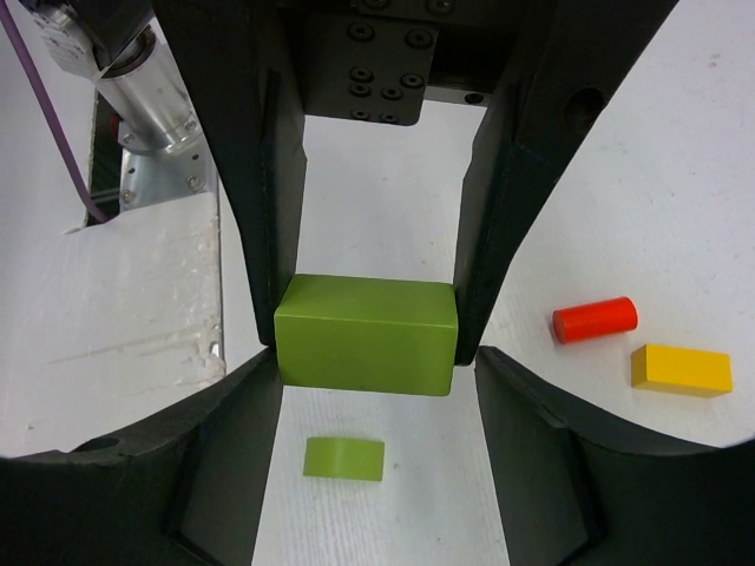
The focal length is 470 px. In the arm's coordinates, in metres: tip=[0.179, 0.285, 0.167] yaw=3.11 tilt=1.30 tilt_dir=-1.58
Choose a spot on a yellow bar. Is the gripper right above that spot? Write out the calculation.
Yellow bar: at (681, 369)
Going straight down, the gripper lands at: (382, 346)
Gap right in the picture ≈ 0.175 m
Gap up in the picture ≈ 0.030 m (measured parallel to the ground, though from here the point appears below the landing spot)
Picture right, in the arm's axes = (cos(yaw), sin(yaw)) = (cos(3.11), sin(3.11)) = (-1.000, 0.032)
Picture up, in the arm's axes = (-sin(yaw), cos(yaw)) = (-0.032, -1.000)
Move = gap right × picture right + gap up × picture up = 0.175 × (-1.000, 0.032) + 0.030 × (-0.032, -1.000) = (-0.176, -0.024) m
Target = tip + move = (0.179, 0.285) + (-0.176, -0.024) = (0.003, 0.261) m
Distance to move = √((-0.176)² + (-0.024)²) = 0.178 m
Lined up (within 0.02 m)? 0.178 ≥ 0.02, so no
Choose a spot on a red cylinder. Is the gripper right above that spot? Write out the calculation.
Red cylinder: at (595, 318)
Going straight down, the gripper lands at: (382, 346)
Gap right in the picture ≈ 0.129 m
Gap up in the picture ≈ 0.066 m
Picture right, in the arm's axes = (cos(yaw), sin(yaw)) = (cos(3.11), sin(3.11)) = (-1.000, 0.032)
Picture up, in the arm's axes = (-sin(yaw), cos(yaw)) = (-0.032, -1.000)
Move = gap right × picture right + gap up × picture up = 0.129 × (-1.000, 0.032) + 0.066 × (-0.032, -1.000) = (-0.131, -0.062) m
Target = tip + move = (0.179, 0.285) + (-0.131, -0.062) = (0.048, 0.223) m
Distance to move = √((-0.131)² + (-0.062)²) = 0.145 m
Lined up (within 0.02 m)? 0.145 ≥ 0.02, so no
